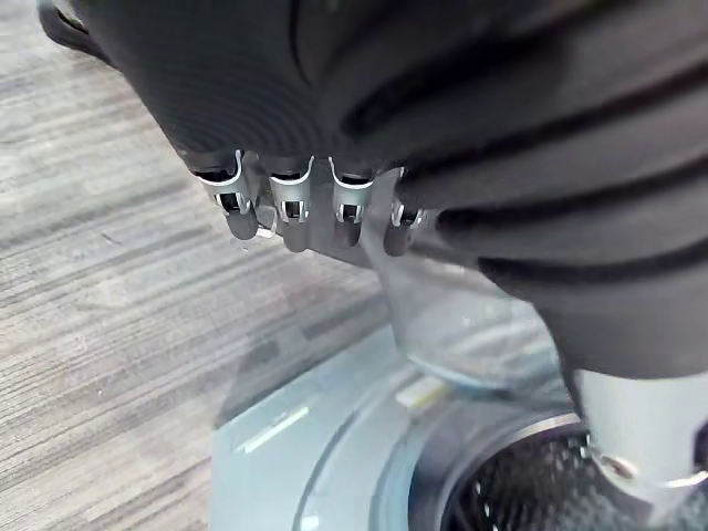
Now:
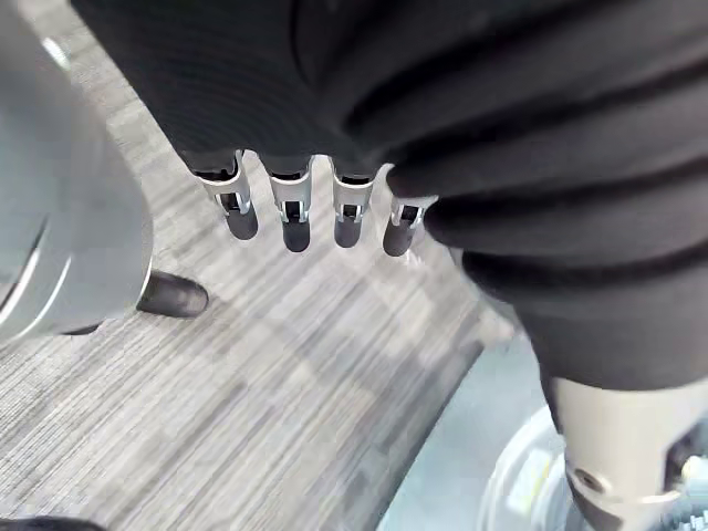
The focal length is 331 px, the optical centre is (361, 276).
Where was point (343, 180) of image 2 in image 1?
on the gripper
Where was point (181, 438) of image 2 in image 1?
[102, 207]
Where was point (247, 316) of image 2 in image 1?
hidden
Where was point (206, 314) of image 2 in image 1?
hidden
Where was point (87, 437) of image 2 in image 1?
[14, 158]
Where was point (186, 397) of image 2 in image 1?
[123, 171]
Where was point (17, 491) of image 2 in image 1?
out of view
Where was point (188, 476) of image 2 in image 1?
[93, 246]
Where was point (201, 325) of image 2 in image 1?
hidden
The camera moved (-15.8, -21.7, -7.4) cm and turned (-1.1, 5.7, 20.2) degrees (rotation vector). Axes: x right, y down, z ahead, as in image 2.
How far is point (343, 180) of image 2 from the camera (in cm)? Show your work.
In image 1: it moves with the camera, so can't triangulate
Estimated depth ≈ 13.4 cm
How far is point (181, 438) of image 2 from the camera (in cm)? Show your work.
In image 1: (102, 207)
Lens distortion: small
Without the rotation = (102, 207) rotated by (1.1, -5.7, -20.2) degrees = (34, 303)
Shift in x = 34 − 181 = -147 px
Pixels from centre = 34 − 361 = -327 px
Depth = (focal length × move right − pixels from centre × move ahead) / shift = (331 × (-15.8) − (-327) × (-7.4)) / (-147) = (-5229.8 − 2419.8) / (-147) = -7649.6 / (-147) = 52.0 cm
